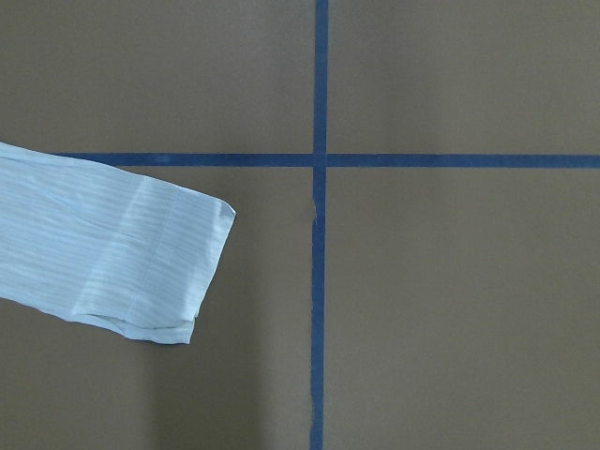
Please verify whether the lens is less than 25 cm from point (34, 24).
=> Nope
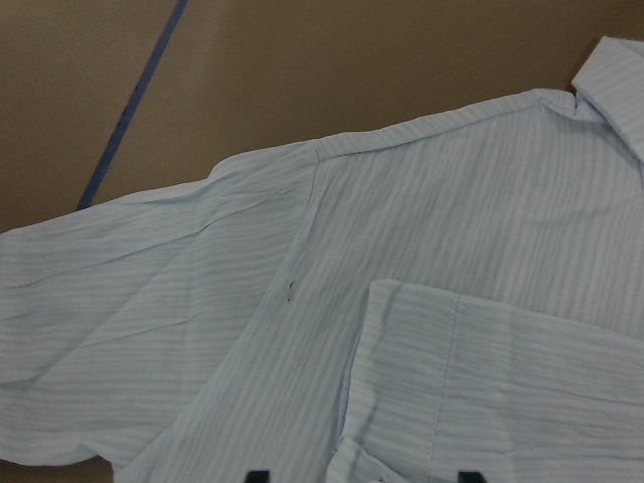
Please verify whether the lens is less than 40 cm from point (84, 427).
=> Yep
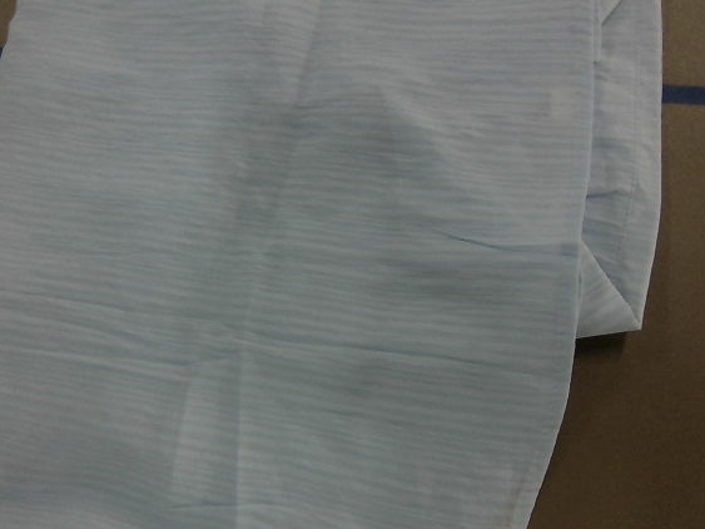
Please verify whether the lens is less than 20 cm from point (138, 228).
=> Nope
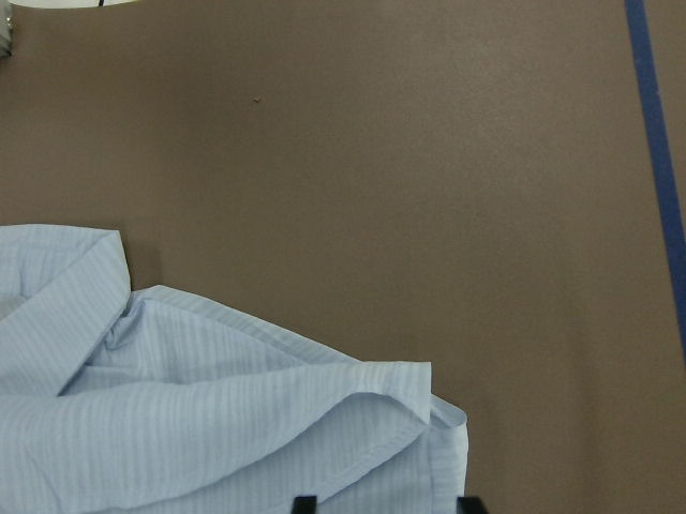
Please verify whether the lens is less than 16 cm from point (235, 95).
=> Nope
